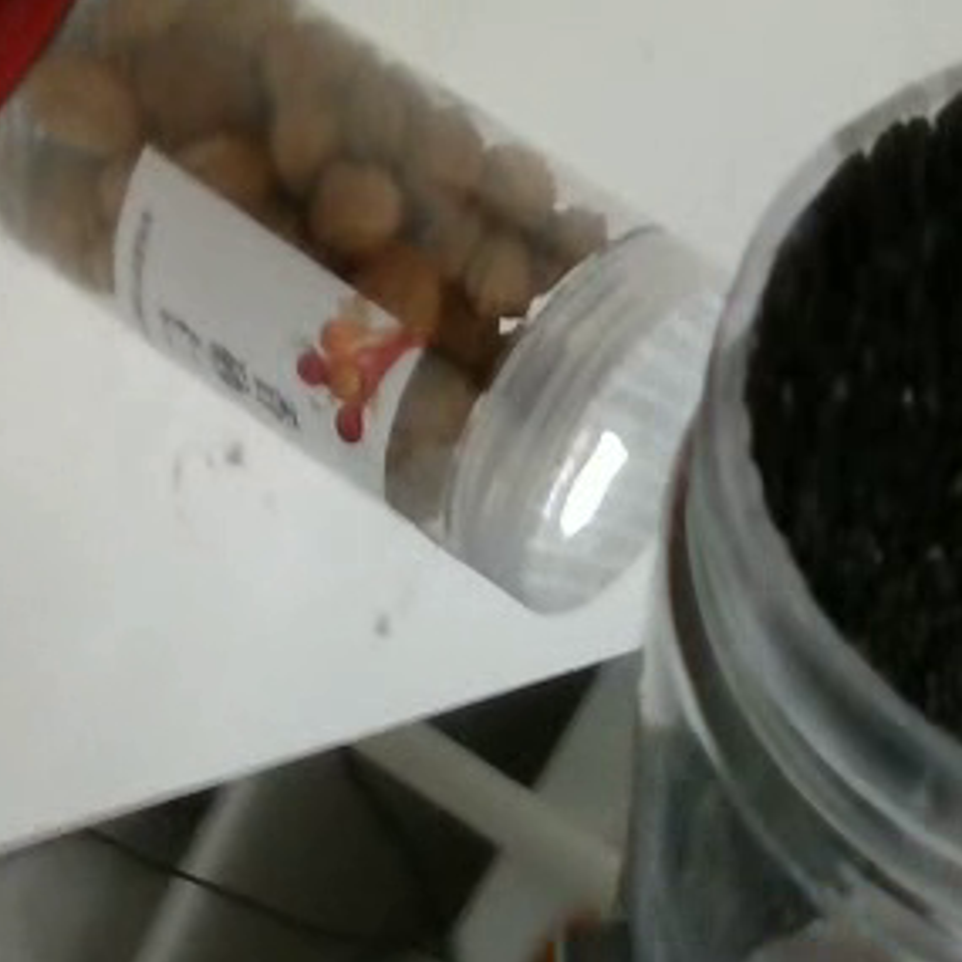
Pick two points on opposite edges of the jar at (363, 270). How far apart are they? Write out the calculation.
True size ≈ 6.1 cm
Edges: (262, 416), (475, 112)
Apparent size = √((475 - 262)² + (416 - 112)²) = 371 px
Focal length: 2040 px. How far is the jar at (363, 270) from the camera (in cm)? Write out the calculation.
Distance from the camera = focal length × true size / apparent size = 2040 × 6.1 / 371 = 33.5 cm
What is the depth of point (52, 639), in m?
0.453
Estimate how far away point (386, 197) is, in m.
0.322
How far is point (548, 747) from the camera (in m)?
1.455
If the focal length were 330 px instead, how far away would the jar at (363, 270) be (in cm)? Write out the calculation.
Distance from the camera = focal length × true size / apparent size = 330 × 6.1 / 371 = 5.4 cm
